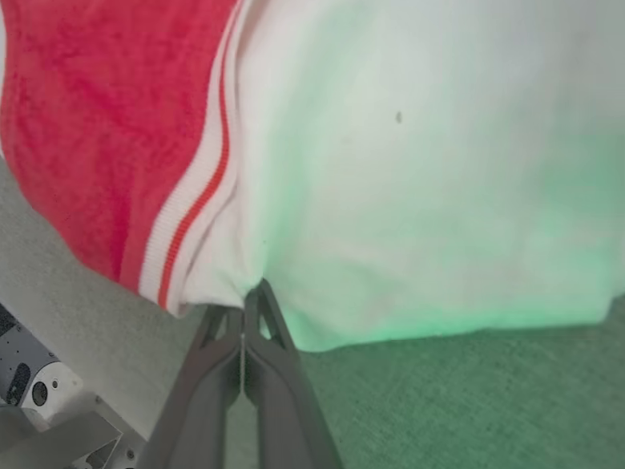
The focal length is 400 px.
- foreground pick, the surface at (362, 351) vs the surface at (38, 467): the surface at (362, 351)
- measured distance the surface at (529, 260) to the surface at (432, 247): 0.9 in
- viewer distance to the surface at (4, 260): 6.5 in
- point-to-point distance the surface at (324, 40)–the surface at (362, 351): 3.4 in
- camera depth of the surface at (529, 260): 4.3 in
